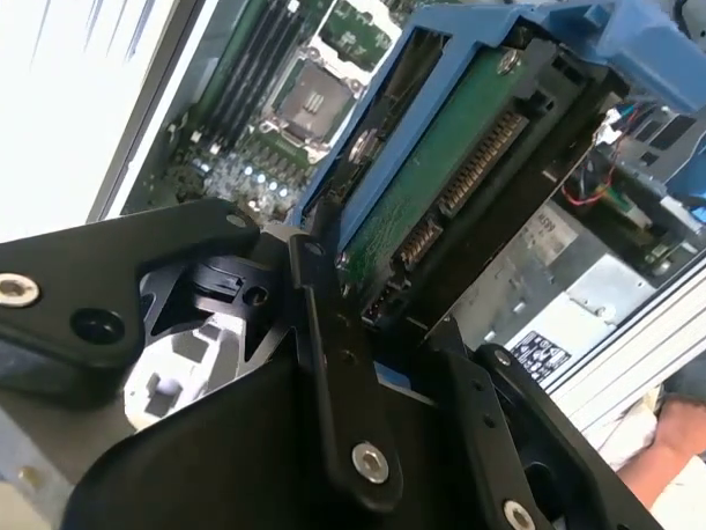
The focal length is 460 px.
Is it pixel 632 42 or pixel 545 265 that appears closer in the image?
pixel 632 42

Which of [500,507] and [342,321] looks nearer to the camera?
[500,507]

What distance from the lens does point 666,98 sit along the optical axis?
0.268 feet

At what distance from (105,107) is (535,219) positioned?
45.8cm

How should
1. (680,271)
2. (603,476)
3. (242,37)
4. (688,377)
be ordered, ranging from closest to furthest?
(603,476), (680,271), (242,37), (688,377)

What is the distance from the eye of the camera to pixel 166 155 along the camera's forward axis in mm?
440

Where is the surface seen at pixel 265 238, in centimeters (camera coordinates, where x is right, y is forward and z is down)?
(-2.2, 11.7, -0.7)

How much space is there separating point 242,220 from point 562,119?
7.3 centimetres

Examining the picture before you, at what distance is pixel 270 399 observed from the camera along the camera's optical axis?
7.8 centimetres

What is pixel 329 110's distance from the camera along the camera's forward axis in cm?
44.9

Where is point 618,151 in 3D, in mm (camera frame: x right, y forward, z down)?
(233, 400, -100)

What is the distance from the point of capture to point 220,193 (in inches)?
19.32

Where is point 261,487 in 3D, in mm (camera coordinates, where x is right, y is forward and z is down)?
(-13, 63, 31)

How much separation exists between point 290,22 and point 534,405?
0.408m

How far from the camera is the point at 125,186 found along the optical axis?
33.1cm

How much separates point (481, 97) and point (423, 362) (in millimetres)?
64

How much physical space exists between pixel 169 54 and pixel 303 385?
28.0 cm

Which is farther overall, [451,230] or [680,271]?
[680,271]

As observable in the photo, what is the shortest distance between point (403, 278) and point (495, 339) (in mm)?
337

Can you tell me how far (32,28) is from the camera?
43.3cm

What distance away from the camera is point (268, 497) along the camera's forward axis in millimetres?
63

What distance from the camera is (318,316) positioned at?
0.090 metres

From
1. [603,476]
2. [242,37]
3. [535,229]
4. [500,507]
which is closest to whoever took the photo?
[500,507]
